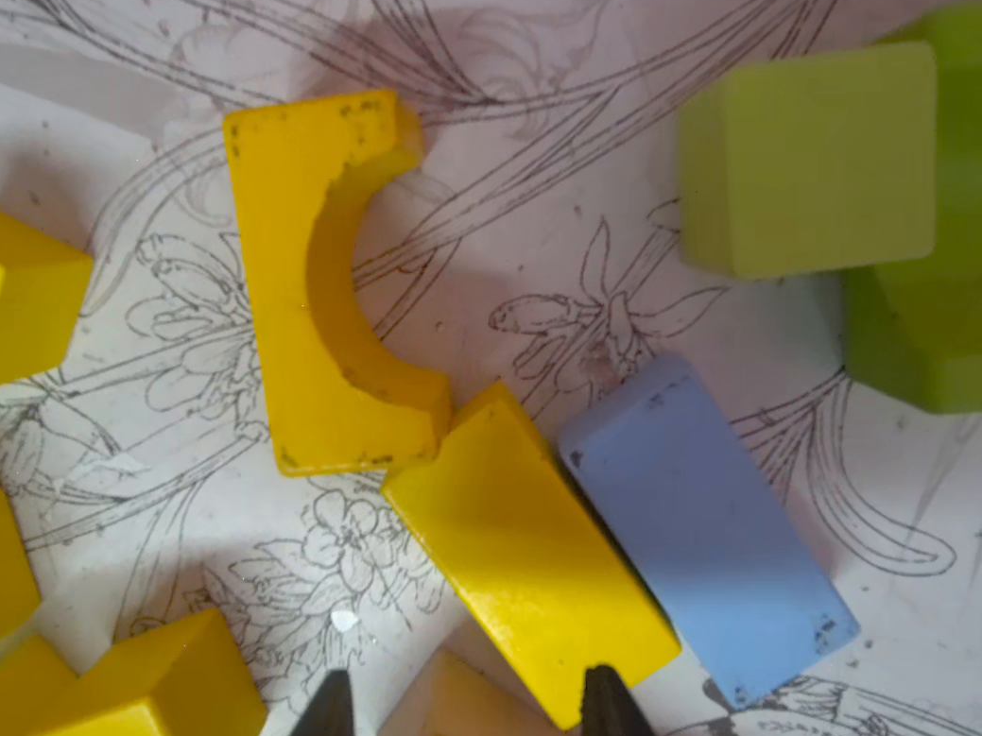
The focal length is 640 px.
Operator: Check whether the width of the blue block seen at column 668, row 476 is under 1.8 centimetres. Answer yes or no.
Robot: No.
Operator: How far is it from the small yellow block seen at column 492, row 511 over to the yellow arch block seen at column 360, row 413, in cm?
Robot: 3.4 centimetres.
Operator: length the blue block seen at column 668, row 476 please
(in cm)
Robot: 6.3 centimetres.
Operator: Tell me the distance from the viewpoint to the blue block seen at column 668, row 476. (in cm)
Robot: 12.0 centimetres.
